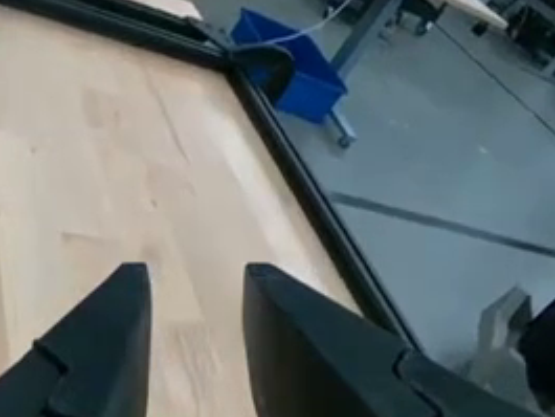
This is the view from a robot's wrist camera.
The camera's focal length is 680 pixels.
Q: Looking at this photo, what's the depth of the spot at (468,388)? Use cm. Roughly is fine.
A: around 7 centimetres
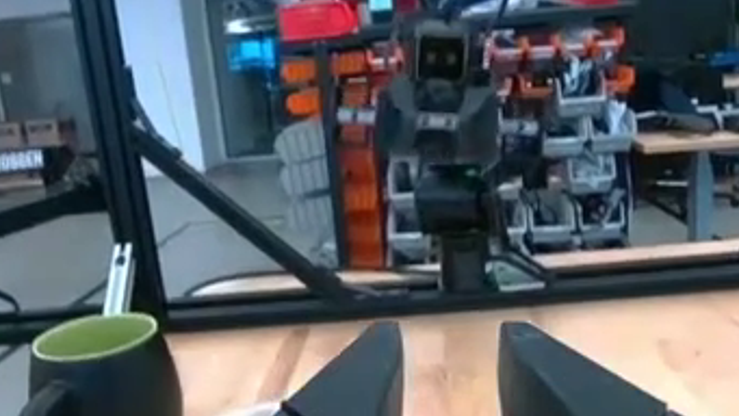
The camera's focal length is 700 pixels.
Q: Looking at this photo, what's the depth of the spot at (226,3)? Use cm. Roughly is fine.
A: around 522 centimetres
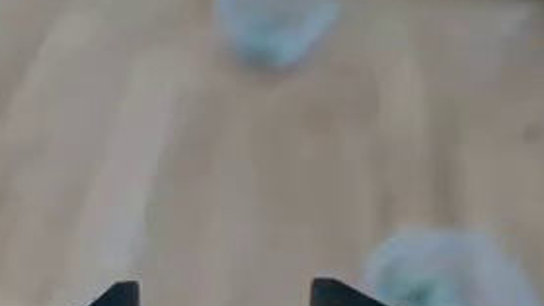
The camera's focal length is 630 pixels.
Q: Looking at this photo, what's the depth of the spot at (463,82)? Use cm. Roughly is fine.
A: around 67 centimetres
